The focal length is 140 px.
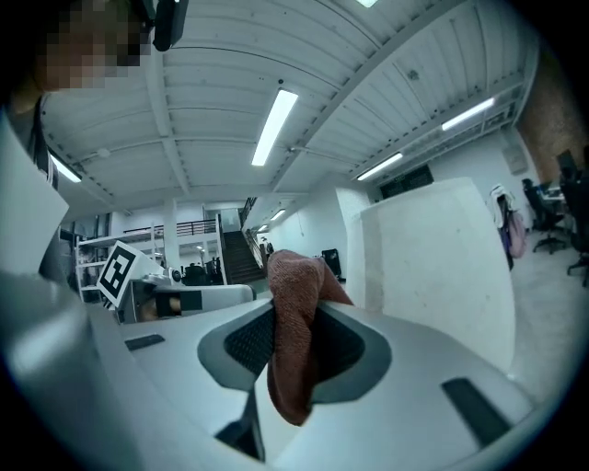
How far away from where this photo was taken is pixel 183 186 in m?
2.217

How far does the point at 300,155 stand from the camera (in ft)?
7.583

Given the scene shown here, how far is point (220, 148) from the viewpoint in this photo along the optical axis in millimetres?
1907

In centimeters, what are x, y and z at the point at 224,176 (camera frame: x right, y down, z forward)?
(-153.7, -120.8, 266.4)

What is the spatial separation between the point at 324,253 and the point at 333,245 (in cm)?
38.4

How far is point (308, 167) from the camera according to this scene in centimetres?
306.4

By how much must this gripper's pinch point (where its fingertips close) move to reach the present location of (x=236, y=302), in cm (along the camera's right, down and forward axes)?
(-5.3, 1.8, 2.1)

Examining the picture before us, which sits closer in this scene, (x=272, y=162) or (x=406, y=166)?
(x=272, y=162)

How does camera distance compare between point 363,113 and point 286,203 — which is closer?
point 363,113

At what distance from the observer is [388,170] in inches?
134.11

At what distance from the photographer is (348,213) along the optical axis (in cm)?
333.7

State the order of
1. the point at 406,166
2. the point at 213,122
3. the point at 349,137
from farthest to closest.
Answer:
the point at 406,166 → the point at 349,137 → the point at 213,122

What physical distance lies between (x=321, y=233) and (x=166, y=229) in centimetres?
374.8

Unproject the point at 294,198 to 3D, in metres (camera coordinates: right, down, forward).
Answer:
(-0.064, -1.141, 4.529)

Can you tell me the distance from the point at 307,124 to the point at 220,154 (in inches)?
60.03

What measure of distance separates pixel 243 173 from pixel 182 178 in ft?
4.021

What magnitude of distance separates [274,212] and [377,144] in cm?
358.7

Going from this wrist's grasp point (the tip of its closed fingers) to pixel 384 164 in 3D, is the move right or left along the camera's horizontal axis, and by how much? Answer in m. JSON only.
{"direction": "right", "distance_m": 1.902}

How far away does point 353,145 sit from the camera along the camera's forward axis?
98.40 inches

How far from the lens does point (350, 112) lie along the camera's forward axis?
1670 mm

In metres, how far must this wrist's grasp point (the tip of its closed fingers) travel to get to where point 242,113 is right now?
2.184

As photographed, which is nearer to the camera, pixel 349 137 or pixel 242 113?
pixel 242 113

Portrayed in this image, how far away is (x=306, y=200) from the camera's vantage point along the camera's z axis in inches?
168.18

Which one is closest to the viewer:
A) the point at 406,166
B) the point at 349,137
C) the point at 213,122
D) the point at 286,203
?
the point at 213,122

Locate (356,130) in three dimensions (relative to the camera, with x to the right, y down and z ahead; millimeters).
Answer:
(1091, -1847, 2055)

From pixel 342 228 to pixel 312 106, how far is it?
2.571 m
